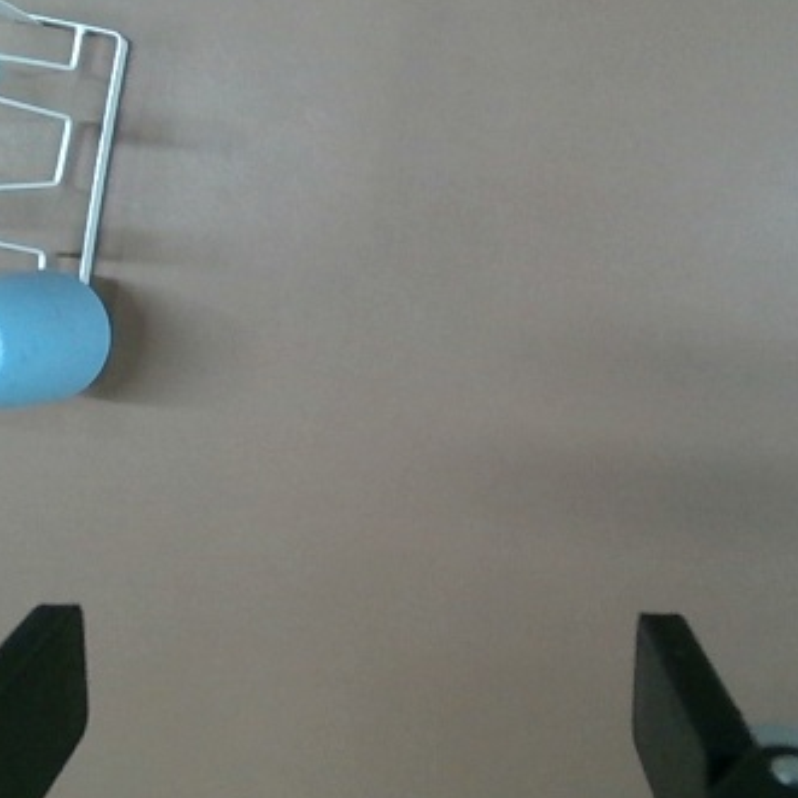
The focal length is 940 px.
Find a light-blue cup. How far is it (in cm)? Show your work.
Position in the image: (13, 338)
Edge pixels: (4, 276), (4, 406)
Span in pixels = 406 - 276 = 130 px
Physical span ≈ 6.6 cm
Distance = focal length · physical span / span in pixels = 940 · 6.6 / 130 = 47.7 cm
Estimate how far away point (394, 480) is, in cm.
60.0
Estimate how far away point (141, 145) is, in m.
0.58
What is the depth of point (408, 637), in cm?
60.8
